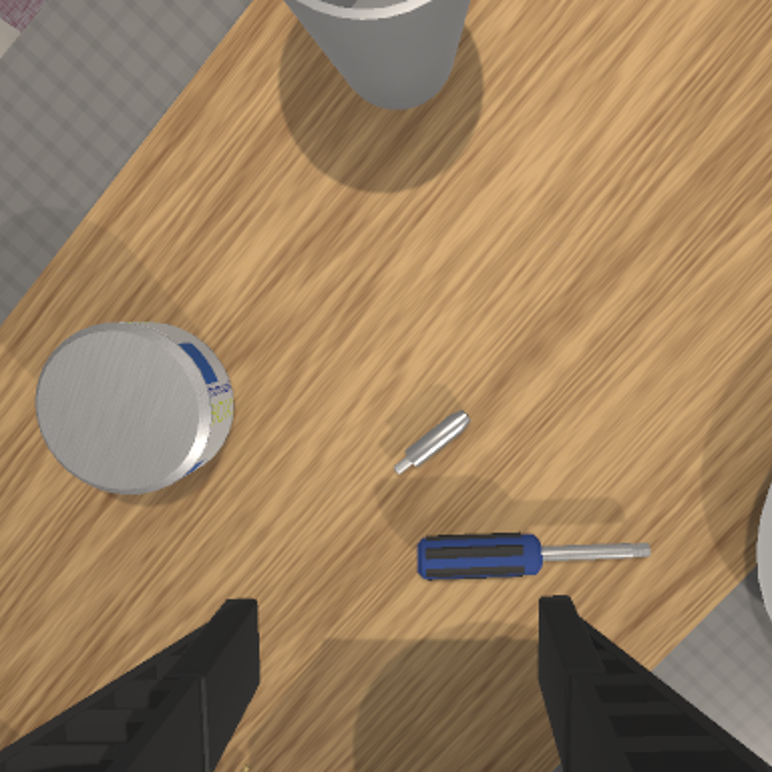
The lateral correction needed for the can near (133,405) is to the left.
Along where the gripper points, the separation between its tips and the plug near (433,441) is 16.3 centimeters.
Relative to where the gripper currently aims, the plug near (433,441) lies 0.4 centimeters right and 1.2 centimeters up.
